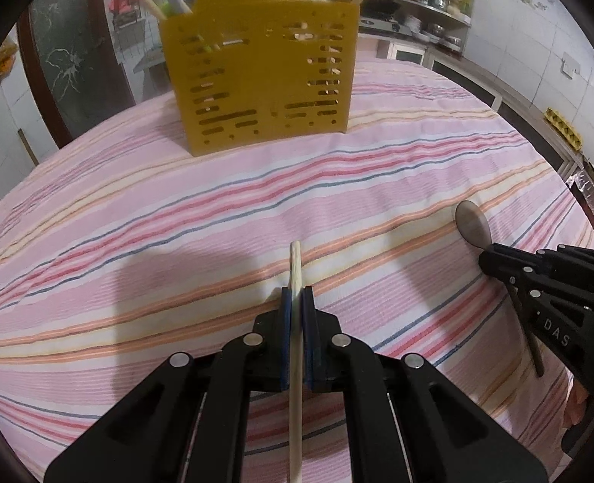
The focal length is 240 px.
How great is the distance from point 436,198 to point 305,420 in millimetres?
179

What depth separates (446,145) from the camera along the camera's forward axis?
8.06 inches

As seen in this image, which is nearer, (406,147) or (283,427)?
(283,427)

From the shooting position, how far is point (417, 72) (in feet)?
1.134

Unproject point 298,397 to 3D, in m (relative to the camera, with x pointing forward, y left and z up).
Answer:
(0.096, -0.001, -0.075)

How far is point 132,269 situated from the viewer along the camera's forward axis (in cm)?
12.9

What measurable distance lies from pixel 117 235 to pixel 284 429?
6.79 inches

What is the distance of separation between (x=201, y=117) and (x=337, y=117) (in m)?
0.124

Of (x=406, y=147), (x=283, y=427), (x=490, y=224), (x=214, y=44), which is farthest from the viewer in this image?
(x=406, y=147)

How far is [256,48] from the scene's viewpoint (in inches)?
5.03

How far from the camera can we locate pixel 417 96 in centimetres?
27.4

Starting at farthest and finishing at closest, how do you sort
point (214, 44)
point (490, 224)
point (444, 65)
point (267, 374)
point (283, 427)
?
point (444, 65) → point (490, 224) → point (214, 44) → point (283, 427) → point (267, 374)

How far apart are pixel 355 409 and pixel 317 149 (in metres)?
0.186

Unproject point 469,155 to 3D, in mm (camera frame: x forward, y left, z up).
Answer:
(199, -193, 95)

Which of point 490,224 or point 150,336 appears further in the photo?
point 490,224

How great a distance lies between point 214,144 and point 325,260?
0.142 m

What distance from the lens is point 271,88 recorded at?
0.161 m

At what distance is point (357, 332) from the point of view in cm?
11.5

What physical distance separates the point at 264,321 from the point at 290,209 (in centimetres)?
8.4

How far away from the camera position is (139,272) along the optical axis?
129mm

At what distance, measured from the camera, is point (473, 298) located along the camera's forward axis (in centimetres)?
12.1

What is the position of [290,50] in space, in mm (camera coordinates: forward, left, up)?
(136, 5, 145)

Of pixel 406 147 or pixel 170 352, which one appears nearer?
pixel 170 352
